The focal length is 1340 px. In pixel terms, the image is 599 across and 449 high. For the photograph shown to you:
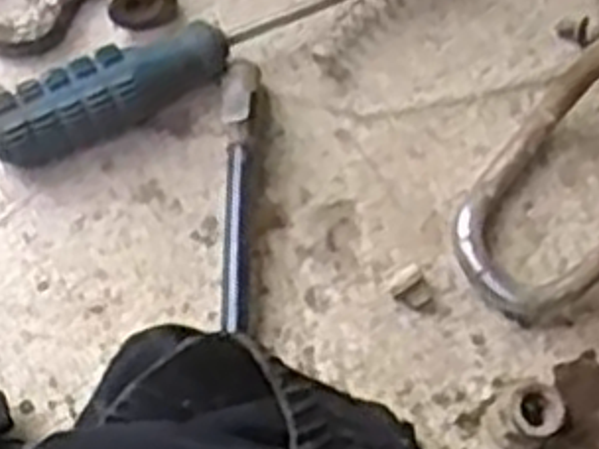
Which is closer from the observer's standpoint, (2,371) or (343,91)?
(2,371)

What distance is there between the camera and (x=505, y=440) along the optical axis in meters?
0.497

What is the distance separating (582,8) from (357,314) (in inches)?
6.37

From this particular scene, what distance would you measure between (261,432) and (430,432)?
0.297ft

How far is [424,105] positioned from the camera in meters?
0.541

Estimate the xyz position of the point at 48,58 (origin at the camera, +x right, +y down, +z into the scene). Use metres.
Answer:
(-0.098, -0.065, 0.523)

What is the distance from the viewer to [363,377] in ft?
1.638

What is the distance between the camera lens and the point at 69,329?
48.9 centimetres

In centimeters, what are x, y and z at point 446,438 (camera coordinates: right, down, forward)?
(5.4, 7.9, 49.6)

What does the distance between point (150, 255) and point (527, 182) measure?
0.149 m

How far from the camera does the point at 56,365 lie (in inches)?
19.05

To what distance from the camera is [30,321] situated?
0.487 m

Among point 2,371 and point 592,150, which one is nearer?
point 2,371

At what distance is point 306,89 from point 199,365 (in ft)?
0.470

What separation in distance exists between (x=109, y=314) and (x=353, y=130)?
0.398 feet

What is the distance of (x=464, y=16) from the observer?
1.832 feet

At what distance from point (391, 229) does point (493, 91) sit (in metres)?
0.073

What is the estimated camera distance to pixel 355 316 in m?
0.507

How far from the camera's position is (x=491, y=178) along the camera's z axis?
20.92 inches

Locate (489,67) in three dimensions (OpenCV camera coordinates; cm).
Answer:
(7.5, -6.2, 55.2)
